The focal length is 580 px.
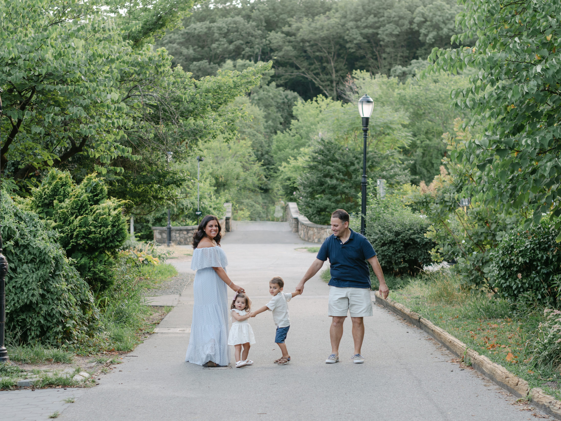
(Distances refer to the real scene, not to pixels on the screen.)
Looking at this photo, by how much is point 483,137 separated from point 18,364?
19.2ft

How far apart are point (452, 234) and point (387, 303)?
1884mm

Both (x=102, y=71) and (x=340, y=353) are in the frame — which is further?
(x=102, y=71)

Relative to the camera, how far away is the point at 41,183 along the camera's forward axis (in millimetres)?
11339

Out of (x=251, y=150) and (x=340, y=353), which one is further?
(x=251, y=150)

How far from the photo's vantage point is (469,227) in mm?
10925

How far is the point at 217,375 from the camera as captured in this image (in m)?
6.56

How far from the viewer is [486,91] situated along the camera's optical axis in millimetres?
7172

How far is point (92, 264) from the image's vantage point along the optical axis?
9.09m

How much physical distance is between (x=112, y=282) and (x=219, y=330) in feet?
10.8

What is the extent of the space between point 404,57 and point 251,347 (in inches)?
2407

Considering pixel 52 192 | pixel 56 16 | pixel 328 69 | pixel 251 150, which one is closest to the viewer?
pixel 52 192

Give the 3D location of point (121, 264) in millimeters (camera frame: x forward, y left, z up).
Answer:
(10943, 2966, -1001)

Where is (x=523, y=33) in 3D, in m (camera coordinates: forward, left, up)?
(6.50, -2.73, 1.98)

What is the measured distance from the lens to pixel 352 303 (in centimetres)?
711

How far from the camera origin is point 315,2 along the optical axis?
7880 centimetres

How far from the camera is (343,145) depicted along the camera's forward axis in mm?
36438

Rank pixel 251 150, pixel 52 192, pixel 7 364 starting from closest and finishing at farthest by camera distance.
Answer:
pixel 7 364 → pixel 52 192 → pixel 251 150

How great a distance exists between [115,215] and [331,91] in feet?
210

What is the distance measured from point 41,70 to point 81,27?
1784mm

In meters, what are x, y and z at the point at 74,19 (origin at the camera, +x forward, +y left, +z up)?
(12.58, 4.41, 4.09)

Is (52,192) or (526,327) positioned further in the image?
(52,192)

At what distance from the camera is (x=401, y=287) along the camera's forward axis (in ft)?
43.5
